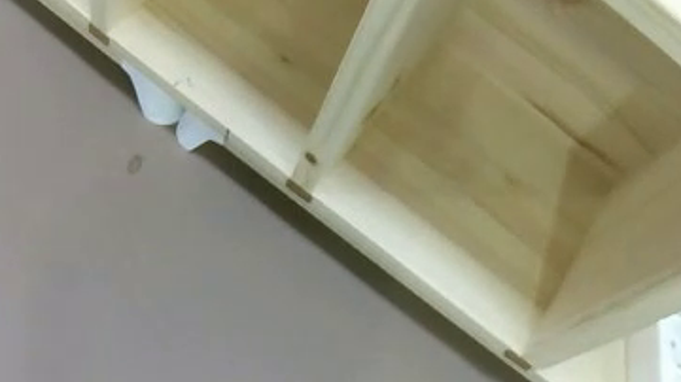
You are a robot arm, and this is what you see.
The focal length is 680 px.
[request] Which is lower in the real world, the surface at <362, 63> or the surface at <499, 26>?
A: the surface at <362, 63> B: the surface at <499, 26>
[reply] B
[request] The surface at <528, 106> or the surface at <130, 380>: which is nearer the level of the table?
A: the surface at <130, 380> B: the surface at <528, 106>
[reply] A
